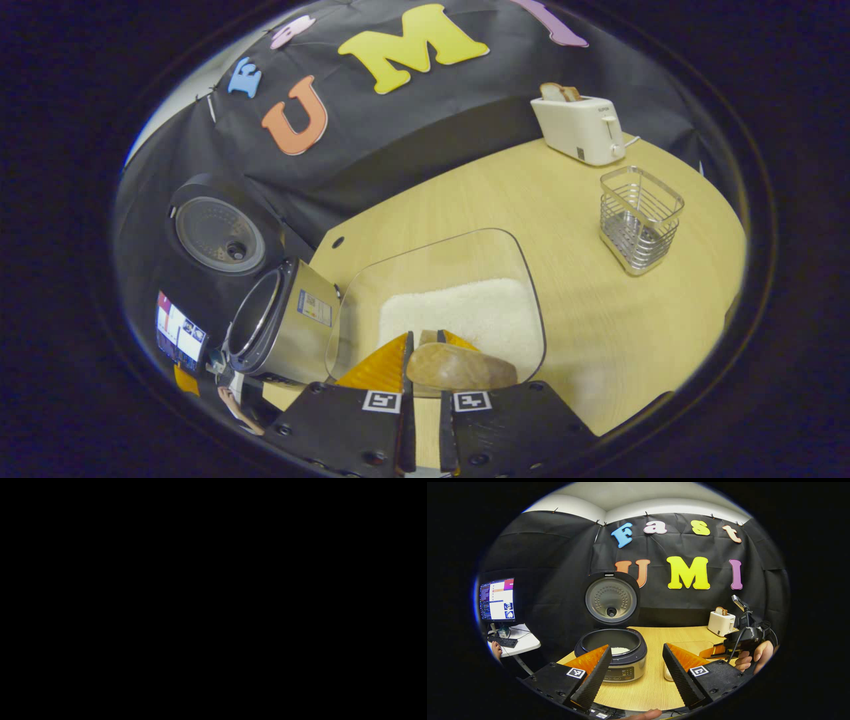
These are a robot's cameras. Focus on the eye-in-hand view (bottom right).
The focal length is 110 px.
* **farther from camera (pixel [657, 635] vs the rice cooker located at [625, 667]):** Pixel [657, 635]
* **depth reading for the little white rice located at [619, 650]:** 37.1 centimetres
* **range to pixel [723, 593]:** 63.5 centimetres
